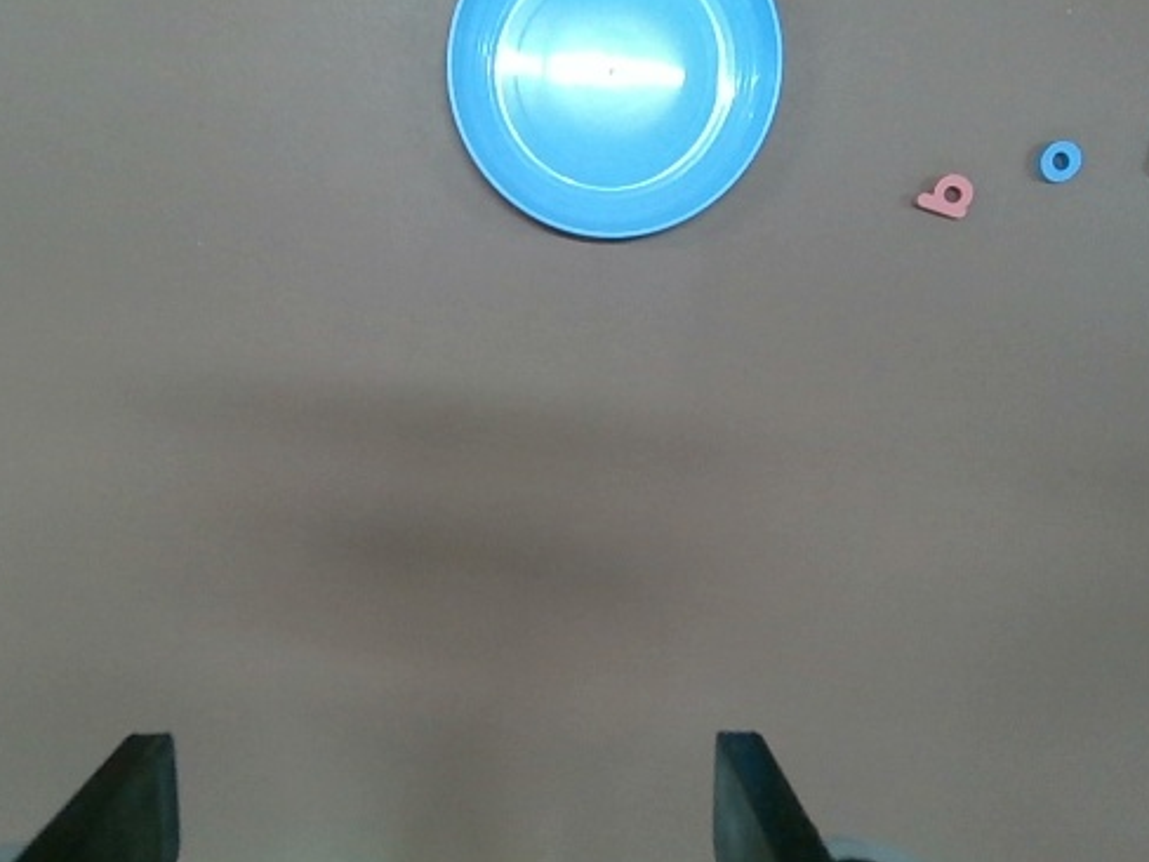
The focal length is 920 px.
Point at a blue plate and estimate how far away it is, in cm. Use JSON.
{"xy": [618, 31], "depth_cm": 54.5}
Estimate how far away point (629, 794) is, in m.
0.666
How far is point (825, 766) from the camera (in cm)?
66.1
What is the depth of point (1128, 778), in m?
0.664
